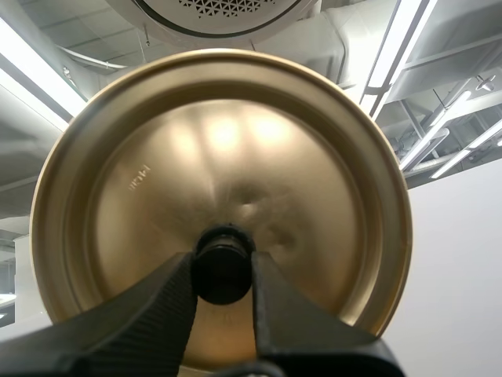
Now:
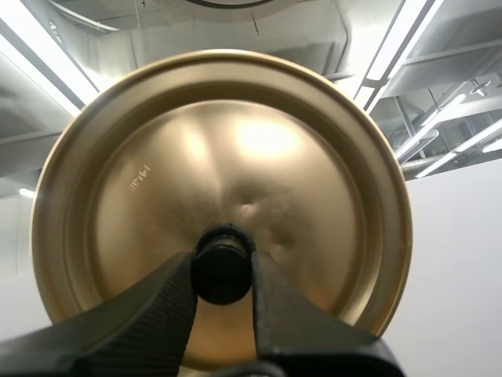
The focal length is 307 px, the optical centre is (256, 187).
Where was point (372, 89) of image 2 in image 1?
[375, 96]
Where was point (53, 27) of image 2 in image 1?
[67, 71]
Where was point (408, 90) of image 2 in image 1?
[412, 93]
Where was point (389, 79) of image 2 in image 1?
[391, 85]
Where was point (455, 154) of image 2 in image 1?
[469, 151]
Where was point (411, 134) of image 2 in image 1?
[421, 135]
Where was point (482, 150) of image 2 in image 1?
[497, 144]
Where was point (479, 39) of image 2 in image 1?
[478, 36]
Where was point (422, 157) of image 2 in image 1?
[435, 157]
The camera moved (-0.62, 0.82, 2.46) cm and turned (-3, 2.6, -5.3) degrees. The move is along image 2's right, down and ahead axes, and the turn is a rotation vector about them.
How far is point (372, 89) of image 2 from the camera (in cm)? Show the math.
Same point in image 1: (375, 96)
Lens distortion: small
Corrected for the turn = (375, 96) rotated by (3, -2.6, 5.3) degrees = (370, 91)
Parallax in x = 370 − 372 = -2 px, too small to triangulate
Depth by eye ≈ 232.9 cm
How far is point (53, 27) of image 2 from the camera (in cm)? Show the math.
Same point in image 1: (67, 71)
Lens distortion: small
Corrected for the turn = (67, 71) rotated by (3, -2.6, 5.3) degrees = (56, 30)
Parallax in x = 56 − 53 = 3 px, too small to triangulate
Depth by eye ≈ 183.6 cm
